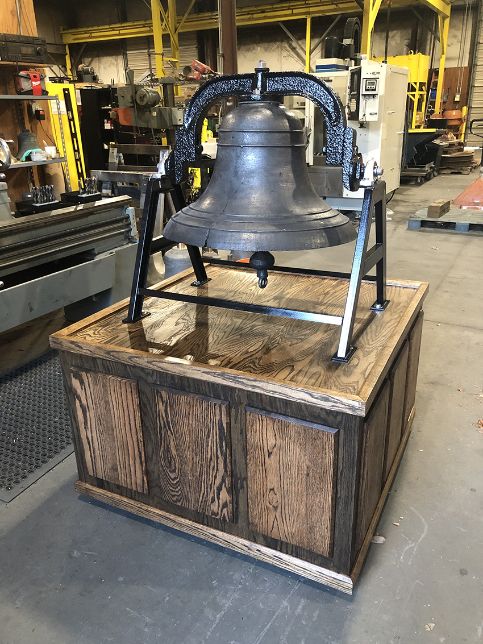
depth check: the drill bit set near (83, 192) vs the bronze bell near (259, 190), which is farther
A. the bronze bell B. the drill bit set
B. the drill bit set
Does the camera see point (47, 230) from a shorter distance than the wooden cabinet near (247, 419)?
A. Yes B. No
B. No
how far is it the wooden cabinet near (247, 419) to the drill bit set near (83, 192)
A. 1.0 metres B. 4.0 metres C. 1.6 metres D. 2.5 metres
D. 2.5 metres
